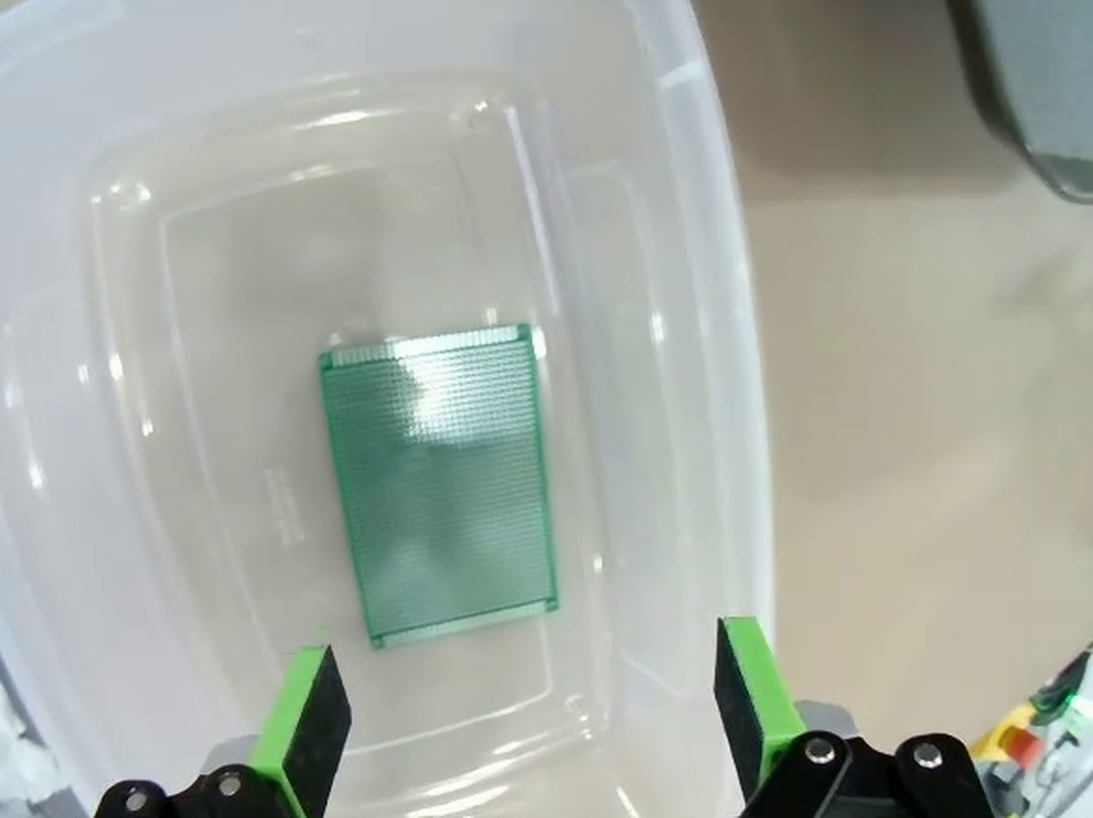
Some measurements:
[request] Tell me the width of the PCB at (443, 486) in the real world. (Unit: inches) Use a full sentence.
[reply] The width across the PCB at (443, 486) works out to 3.2 inches.
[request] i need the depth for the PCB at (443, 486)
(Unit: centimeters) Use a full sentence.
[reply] The range from the camera to the PCB at (443, 486) is 26.6 centimeters.
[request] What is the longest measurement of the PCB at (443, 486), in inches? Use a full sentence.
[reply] At its longest, the PCB at (443, 486) measures roughly 4.7 inches.
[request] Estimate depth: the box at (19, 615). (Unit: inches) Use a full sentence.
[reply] Seen from the camera, the box at (19, 615) lies at a depth of 5.8 inches.
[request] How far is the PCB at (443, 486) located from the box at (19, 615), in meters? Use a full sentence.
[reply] In the real scene, the PCB at (443, 486) and the box at (19, 615) are separated by 0.163 meters, point to point.
